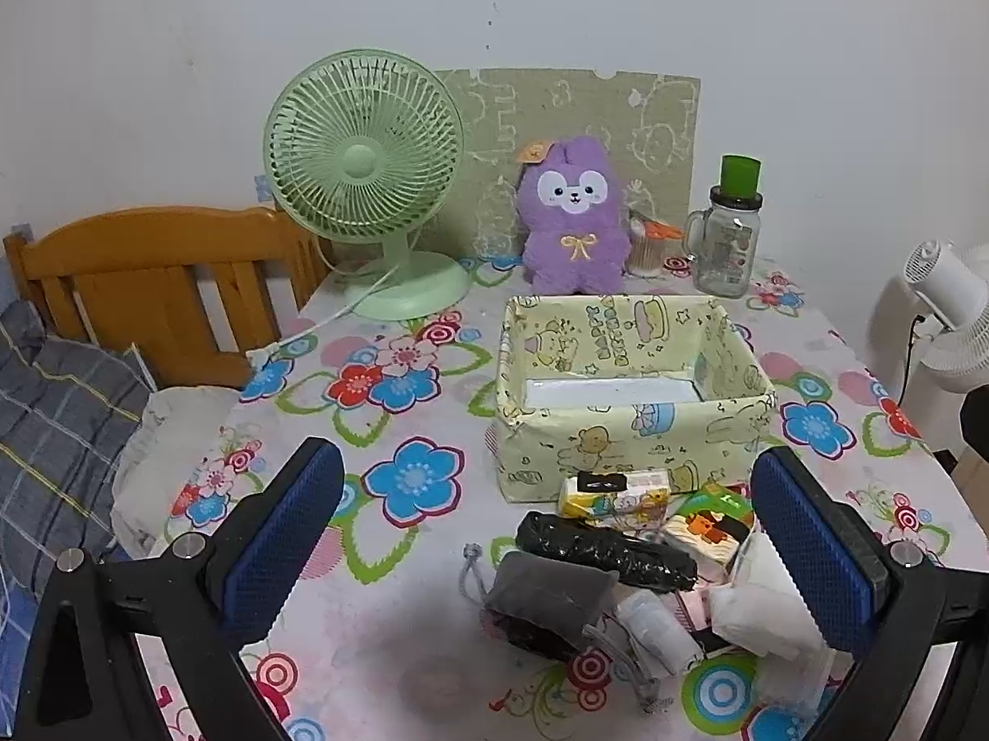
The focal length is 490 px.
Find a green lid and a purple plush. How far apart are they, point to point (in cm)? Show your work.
Green lid: at (740, 174), depth ≈ 57.3 cm
Purple plush: at (567, 195), depth ≈ 61.8 cm
Offset in the image plane ≈ 22.0 cm
Depth offset = 61.8 - 57.3 = 4.5 cm
Straight-line distance = √(offset in the image plane² + depth offset²) = √(22.0² + 4.5²) = 22.5 cm
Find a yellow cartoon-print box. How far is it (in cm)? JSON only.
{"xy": [554, 336], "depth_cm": 44.9}
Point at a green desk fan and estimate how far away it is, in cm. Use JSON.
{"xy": [363, 138], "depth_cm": 44.0}
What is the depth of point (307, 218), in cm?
49.2
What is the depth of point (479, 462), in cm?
39.4
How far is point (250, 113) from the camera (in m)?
0.62
